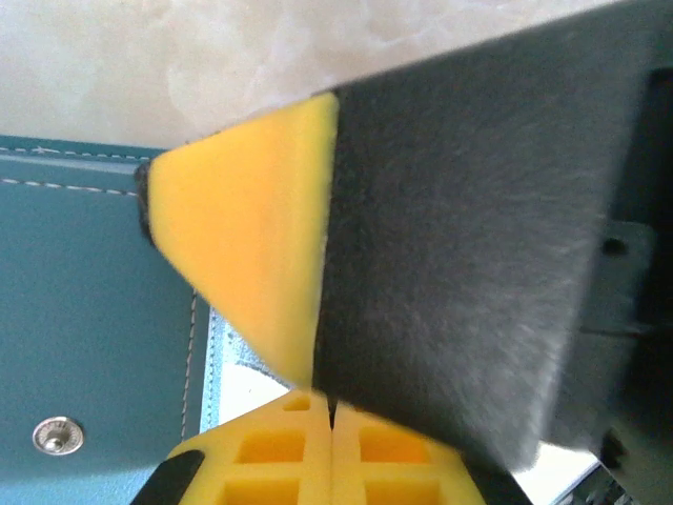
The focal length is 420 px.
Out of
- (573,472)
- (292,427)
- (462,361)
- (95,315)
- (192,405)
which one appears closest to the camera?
(462,361)

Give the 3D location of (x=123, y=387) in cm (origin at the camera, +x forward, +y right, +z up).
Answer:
(10.5, -5.3, -3.4)

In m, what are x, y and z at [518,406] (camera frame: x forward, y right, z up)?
(0.051, 0.024, -0.019)

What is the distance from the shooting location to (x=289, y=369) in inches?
2.17

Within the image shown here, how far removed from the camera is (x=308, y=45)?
0.11 meters

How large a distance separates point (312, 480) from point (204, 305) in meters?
0.06

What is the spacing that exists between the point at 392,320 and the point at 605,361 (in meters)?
0.04

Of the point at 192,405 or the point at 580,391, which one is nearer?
the point at 580,391

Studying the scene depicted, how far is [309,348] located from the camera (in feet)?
0.18

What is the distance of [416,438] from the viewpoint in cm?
7.0

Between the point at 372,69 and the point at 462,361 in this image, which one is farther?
the point at 372,69

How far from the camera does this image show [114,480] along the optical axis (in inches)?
4.42

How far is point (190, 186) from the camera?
0.06 meters

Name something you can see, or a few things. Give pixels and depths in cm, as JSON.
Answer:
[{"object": "card holder", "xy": [84, 316], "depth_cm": 9.6}]

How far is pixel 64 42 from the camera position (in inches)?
3.43

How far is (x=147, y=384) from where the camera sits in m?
0.11

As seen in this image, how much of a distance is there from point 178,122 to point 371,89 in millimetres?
73

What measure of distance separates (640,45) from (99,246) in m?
0.10
